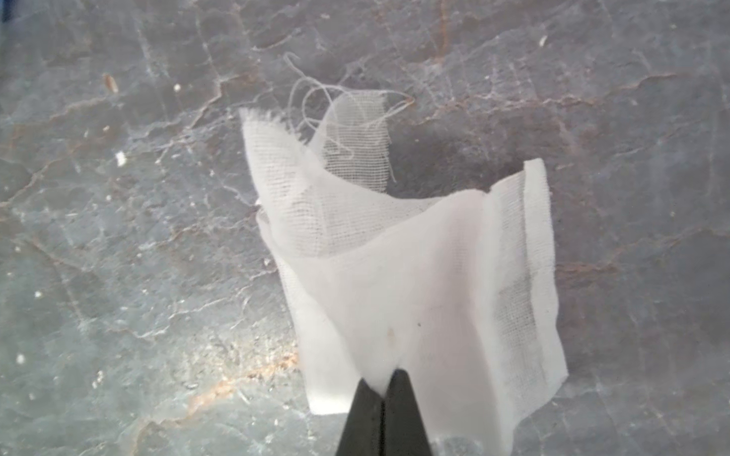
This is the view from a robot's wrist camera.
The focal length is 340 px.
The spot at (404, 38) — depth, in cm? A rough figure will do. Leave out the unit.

11

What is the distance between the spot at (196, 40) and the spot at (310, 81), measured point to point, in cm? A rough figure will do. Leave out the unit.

4

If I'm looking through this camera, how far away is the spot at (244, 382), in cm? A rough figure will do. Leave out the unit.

13

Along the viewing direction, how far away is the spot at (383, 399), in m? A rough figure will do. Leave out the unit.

0.09

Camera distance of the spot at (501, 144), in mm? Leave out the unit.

114

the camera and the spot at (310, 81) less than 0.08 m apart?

no

